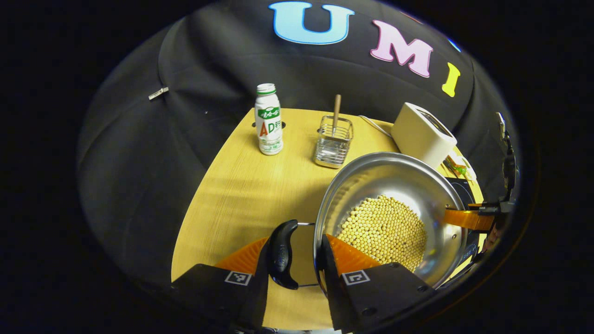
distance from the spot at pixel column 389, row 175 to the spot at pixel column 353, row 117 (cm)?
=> 44.6 centimetres
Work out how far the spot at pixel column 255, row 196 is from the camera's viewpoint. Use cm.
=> 29.8 centimetres
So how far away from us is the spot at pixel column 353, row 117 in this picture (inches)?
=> 22.1 inches
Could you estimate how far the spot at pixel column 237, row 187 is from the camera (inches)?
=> 12.2 inches
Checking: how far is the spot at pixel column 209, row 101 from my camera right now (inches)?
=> 20.9 inches
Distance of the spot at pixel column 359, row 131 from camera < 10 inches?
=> no
